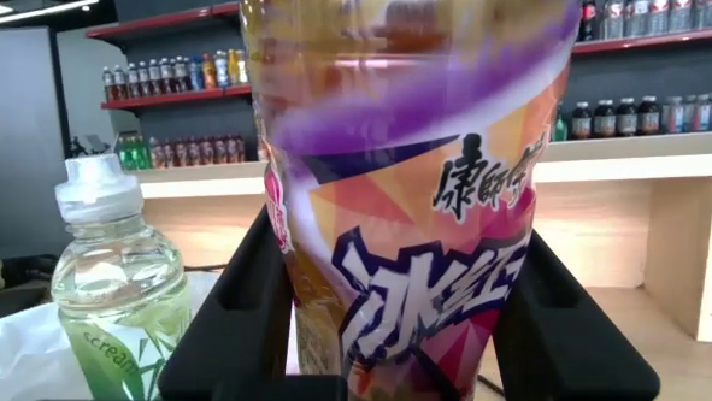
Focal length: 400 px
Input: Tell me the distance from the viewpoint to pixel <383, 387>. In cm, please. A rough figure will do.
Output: About 9 cm.
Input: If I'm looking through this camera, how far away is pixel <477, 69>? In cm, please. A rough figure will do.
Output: About 6 cm.
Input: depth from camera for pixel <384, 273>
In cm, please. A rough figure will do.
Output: About 8 cm.
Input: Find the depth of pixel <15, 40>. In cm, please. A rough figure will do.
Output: About 55 cm.
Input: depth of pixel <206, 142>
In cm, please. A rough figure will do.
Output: About 223 cm.
